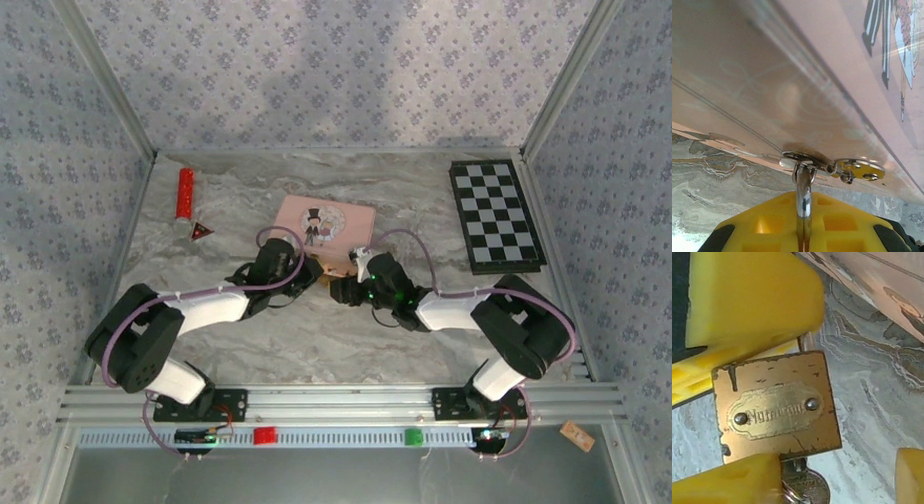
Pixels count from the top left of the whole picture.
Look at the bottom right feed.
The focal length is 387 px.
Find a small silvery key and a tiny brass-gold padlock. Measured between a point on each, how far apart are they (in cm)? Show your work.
Small silvery key: at (803, 500), depth ~ 9.2 cm
Tiny brass-gold padlock: at (778, 417), depth ~ 9.4 cm
Offset across the image ~ 2.1 cm
Depth offset = 9.4 - 9.2 = 0.2 cm
Distance = sqrt(offset across the image**2 + depth offset**2) = sqrt(2.1**2 + 0.2**2) = 2.1 cm
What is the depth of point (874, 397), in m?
0.17
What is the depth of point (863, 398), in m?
0.17
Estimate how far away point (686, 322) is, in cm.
7.8
